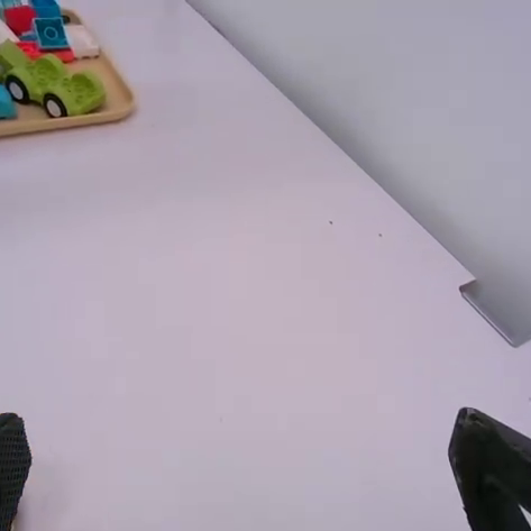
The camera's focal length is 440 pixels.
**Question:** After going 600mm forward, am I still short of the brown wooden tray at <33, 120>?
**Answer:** No.

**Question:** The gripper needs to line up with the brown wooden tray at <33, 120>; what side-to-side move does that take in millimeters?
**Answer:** 200mm left.

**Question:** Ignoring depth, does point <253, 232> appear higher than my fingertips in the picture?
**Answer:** Yes.

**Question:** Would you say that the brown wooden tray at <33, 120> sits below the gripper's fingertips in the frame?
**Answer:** No.

